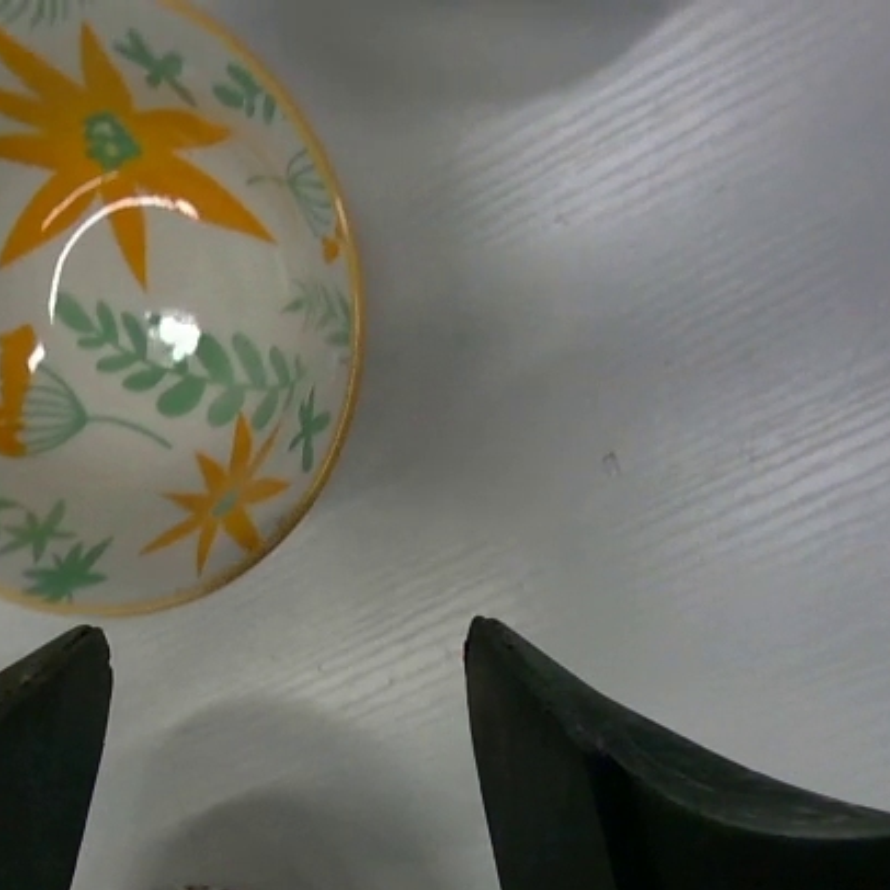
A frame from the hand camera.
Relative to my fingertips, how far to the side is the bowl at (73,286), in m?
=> I'd say 0.053 m to the left.
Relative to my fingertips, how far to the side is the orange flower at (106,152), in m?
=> I'd say 0.041 m to the left.
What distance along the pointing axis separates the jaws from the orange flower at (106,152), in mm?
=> Looks like 107 mm.
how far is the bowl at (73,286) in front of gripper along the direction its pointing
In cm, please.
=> I'd say 9.8 cm.
